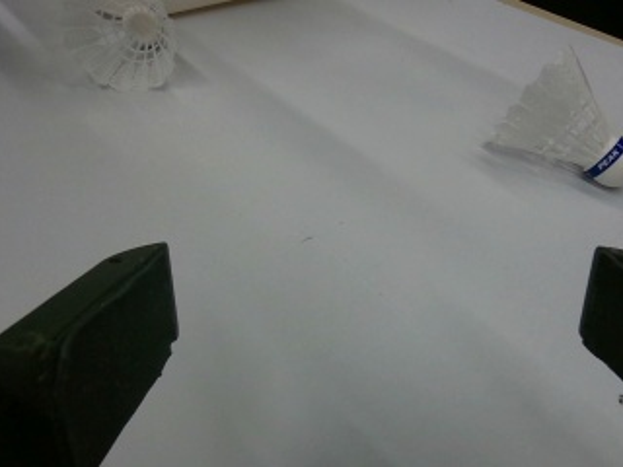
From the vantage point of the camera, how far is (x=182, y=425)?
0.14m

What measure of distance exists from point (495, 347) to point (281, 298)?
0.09 m

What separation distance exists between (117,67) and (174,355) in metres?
0.20

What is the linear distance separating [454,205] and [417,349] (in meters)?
0.09

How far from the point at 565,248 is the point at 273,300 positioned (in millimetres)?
142

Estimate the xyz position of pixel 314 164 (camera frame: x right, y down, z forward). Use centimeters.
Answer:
(0.2, -3.8, 23.0)

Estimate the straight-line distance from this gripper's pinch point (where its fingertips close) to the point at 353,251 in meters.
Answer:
0.08

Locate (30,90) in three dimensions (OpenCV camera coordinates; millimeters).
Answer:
(-167, -85, 262)

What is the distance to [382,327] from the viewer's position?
0.16 metres

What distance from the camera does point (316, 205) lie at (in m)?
0.21

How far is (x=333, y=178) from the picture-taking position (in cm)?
22.3

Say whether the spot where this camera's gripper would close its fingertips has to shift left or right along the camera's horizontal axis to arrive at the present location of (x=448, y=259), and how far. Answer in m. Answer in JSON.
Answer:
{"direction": "right", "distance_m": 0.046}

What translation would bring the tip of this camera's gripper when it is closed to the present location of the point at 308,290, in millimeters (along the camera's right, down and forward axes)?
(-18, 15, 63)

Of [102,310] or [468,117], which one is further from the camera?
[468,117]

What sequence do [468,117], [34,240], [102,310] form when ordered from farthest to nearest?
[468,117] > [34,240] > [102,310]

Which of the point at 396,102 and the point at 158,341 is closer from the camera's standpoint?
the point at 158,341

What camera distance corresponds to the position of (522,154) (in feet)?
0.81

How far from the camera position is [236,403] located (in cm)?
14.3

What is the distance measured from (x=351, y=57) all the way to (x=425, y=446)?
27.4cm

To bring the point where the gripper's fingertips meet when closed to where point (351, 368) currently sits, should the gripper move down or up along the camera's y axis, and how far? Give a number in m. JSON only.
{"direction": "down", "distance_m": 0.041}

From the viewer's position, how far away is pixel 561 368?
15.5cm

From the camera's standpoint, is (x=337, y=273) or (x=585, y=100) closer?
(x=337, y=273)

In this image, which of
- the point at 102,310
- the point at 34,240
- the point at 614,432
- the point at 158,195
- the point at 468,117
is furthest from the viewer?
the point at 468,117

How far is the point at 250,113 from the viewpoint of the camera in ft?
0.85

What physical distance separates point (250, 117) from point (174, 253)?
0.357 feet

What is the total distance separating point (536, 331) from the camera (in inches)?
6.52

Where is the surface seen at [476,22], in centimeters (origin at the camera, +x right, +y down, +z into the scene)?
(15.4, -19.8, 38.3)
